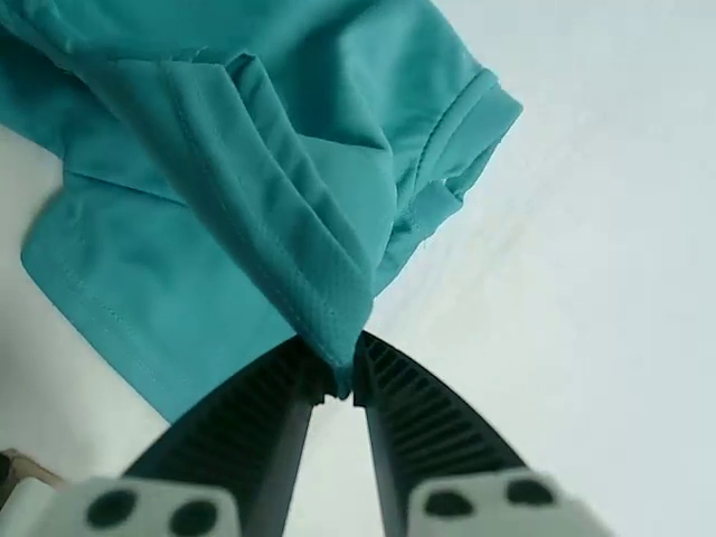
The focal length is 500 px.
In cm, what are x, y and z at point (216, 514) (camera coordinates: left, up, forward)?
(2.1, -3.5, 7.2)

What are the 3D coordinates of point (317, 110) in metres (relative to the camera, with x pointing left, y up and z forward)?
(0.021, 0.066, 0.208)

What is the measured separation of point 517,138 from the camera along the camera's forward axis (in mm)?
262

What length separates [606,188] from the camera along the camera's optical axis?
0.924 ft

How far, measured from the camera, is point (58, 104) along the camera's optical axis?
0.190 m

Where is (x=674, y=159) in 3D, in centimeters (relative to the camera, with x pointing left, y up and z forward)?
(-17.7, 6.3, 29.3)

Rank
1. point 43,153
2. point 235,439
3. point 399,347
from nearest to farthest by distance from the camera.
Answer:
1. point 235,439
2. point 43,153
3. point 399,347

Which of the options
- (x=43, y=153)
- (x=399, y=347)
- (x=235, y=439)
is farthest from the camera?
(x=399, y=347)

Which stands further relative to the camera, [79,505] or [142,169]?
[142,169]

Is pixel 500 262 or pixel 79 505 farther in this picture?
pixel 500 262

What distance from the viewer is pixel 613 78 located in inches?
10.79

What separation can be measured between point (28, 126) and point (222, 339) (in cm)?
11.3

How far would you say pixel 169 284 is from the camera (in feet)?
0.717

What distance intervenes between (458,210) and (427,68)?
0.066 m

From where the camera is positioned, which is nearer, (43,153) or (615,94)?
(43,153)

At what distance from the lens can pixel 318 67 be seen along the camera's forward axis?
20.7 cm

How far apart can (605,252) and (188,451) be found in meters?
0.263

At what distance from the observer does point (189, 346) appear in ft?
0.740

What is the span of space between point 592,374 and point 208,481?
0.873 ft

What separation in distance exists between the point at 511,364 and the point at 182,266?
0.178 metres

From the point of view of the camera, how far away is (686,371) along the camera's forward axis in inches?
12.45

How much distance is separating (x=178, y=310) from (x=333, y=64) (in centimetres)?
12.4

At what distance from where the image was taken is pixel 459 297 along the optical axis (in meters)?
0.263
